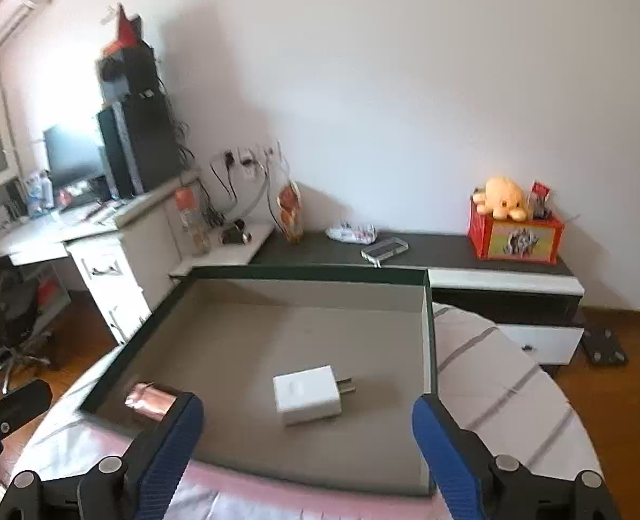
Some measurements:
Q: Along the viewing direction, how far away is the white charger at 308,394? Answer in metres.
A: Somewhere near 0.243 m.
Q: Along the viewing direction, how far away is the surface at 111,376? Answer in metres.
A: Somewhere near 0.244 m.
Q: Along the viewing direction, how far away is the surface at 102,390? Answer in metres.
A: Somewhere near 0.229 m.
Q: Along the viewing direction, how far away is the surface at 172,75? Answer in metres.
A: Somewhere near 1.129 m.
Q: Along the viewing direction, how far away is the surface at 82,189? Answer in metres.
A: Somewhere near 1.417 m.
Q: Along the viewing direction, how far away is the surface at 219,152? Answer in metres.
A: Somewhere near 1.278 m.
